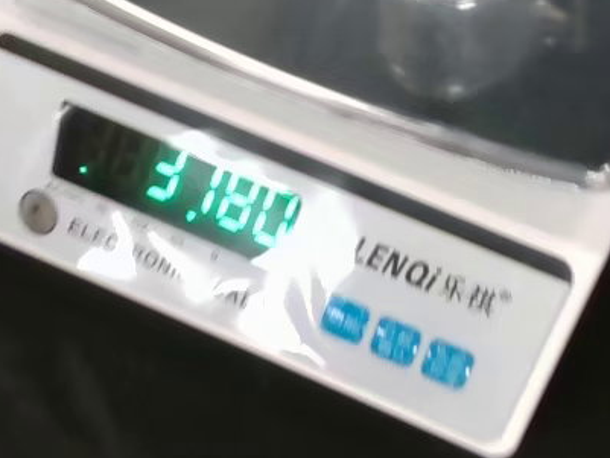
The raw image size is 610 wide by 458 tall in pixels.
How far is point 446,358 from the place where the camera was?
0.860 ft

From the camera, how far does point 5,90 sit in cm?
28.1

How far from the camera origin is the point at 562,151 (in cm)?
22.5

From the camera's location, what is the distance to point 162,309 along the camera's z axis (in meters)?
0.290

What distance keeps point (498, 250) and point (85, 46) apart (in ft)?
0.421

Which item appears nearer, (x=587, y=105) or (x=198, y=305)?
(x=587, y=105)

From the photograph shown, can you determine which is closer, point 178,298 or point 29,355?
point 178,298

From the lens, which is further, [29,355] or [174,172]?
[29,355]

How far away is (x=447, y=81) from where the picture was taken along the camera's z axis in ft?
0.764

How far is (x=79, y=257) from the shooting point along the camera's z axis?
29.3 cm

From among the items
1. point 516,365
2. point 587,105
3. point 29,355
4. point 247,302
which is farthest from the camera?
point 29,355

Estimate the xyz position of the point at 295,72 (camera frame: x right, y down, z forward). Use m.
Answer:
(-0.002, -0.040, 0.239)

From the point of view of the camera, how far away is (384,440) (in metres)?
0.294

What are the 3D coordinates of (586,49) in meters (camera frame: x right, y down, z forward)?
(0.070, -0.045, 0.228)

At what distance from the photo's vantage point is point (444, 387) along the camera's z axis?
26.6cm

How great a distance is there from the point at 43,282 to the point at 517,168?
6.67 inches

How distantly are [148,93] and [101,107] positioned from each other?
1.6 centimetres

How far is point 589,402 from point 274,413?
100mm

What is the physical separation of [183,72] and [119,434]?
123 mm

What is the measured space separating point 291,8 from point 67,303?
0.436 ft

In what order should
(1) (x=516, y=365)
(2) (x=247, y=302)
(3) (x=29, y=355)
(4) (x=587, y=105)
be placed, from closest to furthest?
(4) (x=587, y=105) < (1) (x=516, y=365) < (2) (x=247, y=302) < (3) (x=29, y=355)

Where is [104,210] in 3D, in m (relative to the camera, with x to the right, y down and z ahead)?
(-0.060, -0.006, 0.284)

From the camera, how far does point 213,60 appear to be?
24.1cm
